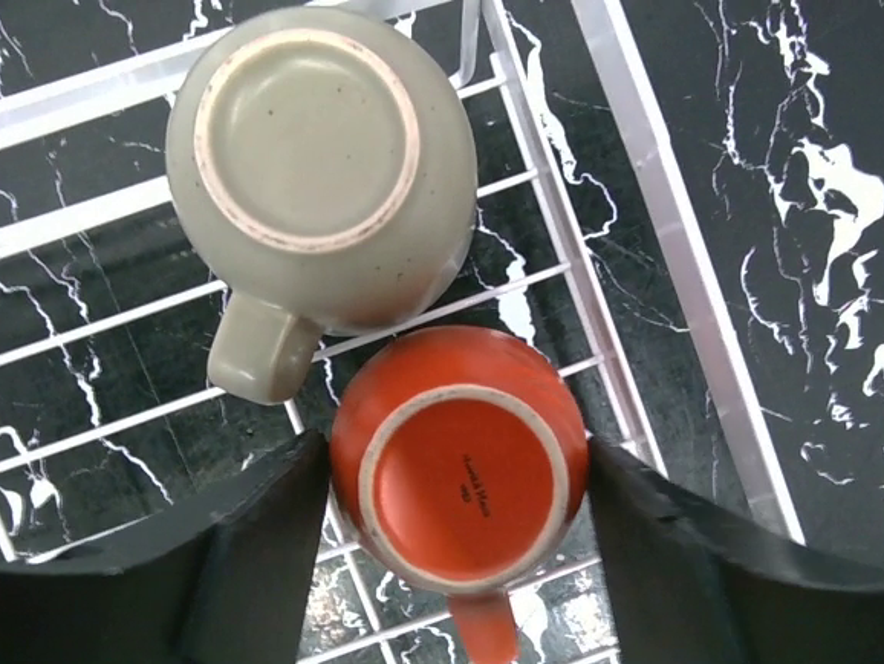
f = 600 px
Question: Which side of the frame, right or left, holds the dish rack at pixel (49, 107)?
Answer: left

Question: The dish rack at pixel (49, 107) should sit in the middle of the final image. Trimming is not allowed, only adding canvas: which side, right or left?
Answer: left

